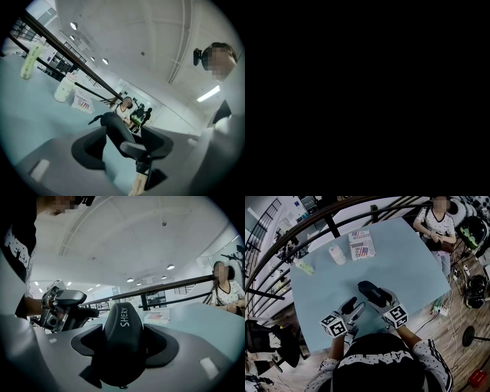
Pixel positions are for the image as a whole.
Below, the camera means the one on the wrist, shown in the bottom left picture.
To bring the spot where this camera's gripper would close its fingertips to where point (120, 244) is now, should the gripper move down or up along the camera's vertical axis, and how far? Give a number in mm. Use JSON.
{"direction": "up", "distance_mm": 2643}

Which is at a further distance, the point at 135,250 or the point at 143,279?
the point at 143,279

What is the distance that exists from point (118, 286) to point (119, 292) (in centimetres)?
65.3

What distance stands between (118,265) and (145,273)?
3.151 meters

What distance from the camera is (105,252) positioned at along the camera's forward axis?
2.685m

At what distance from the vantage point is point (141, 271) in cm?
520.3

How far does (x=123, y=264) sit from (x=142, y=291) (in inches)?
154.01

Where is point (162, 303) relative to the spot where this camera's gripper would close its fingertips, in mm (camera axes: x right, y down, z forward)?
(538, 51, 564)

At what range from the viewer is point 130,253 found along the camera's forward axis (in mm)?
3033

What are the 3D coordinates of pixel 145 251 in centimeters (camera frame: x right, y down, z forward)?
(141.8, -274.9, 290.6)

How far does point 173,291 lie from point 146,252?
5848 mm

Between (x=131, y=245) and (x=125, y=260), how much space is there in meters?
1.210

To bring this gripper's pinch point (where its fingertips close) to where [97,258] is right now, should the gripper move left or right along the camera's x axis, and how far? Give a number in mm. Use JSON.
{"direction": "left", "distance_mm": 1456}

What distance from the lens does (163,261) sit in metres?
3.895

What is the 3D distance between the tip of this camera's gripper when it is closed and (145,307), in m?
0.759

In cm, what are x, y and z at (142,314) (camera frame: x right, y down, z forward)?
(21.9, 20.4, 59.9)

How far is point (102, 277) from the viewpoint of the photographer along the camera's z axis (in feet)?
14.260

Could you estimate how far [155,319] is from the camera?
0.335 meters

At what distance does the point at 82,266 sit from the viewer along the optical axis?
2811 millimetres

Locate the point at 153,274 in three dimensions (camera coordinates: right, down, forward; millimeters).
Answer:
(3495, -2376, 5932)

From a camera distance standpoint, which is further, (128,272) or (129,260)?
(128,272)

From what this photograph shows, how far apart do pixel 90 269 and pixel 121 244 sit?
239.9 cm

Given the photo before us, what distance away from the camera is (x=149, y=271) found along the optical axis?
5265 mm

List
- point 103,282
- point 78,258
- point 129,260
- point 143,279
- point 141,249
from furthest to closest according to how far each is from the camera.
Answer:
1. point 143,279
2. point 103,282
3. point 129,260
4. point 141,249
5. point 78,258

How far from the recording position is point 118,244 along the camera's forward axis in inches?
92.65

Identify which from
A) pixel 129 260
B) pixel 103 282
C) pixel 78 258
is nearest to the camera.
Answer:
pixel 78 258
